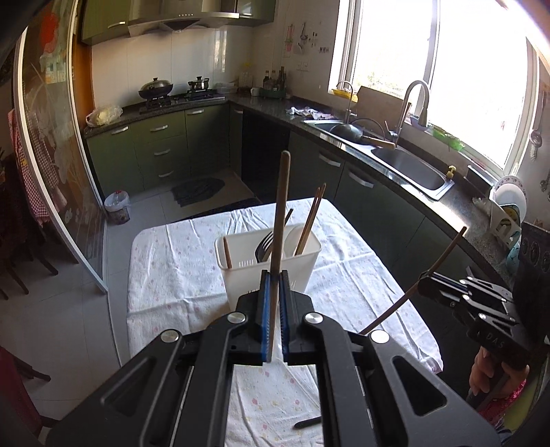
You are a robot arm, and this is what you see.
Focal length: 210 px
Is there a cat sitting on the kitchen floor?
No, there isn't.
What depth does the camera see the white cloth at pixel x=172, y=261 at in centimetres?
about 43.7 cm
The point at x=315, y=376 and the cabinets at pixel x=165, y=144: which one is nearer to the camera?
the point at x=315, y=376
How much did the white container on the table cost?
I can't tell its price from the photo.
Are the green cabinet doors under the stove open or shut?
They're shut.
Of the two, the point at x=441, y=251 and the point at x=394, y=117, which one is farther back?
the point at x=394, y=117
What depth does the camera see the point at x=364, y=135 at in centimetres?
about 96.5 cm
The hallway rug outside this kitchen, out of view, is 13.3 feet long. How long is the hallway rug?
13.3 feet
